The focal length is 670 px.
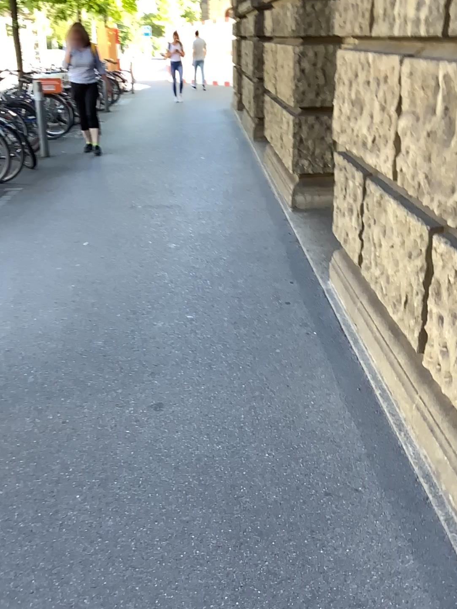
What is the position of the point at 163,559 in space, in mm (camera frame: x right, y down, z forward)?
(-181, 703, 1897)

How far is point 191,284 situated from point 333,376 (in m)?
1.33

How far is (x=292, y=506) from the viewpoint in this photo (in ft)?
6.83

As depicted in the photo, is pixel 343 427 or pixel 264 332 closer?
pixel 343 427

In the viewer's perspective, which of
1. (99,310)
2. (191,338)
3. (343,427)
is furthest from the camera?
(99,310)

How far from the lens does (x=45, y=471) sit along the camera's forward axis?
2299 millimetres

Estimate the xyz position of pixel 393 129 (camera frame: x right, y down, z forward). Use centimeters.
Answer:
(59, -62, 239)

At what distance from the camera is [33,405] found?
8.87 ft

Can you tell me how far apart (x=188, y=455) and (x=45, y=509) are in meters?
0.50

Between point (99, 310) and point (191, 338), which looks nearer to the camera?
point (191, 338)

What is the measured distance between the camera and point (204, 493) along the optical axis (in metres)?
2.16

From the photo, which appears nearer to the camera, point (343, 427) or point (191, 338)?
point (343, 427)

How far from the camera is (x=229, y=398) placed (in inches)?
106

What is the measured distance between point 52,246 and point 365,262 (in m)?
2.52

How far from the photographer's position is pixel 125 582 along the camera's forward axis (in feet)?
6.00

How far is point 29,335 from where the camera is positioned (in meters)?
3.33

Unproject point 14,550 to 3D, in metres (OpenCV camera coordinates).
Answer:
(-0.61, 0.70, 1.97)

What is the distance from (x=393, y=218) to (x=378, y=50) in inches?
26.5

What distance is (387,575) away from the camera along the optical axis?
181cm

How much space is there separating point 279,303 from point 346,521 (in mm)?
1692

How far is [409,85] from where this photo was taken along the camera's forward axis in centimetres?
219

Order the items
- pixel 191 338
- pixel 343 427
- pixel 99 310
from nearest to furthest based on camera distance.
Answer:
pixel 343 427 < pixel 191 338 < pixel 99 310

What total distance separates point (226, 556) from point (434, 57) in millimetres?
1636
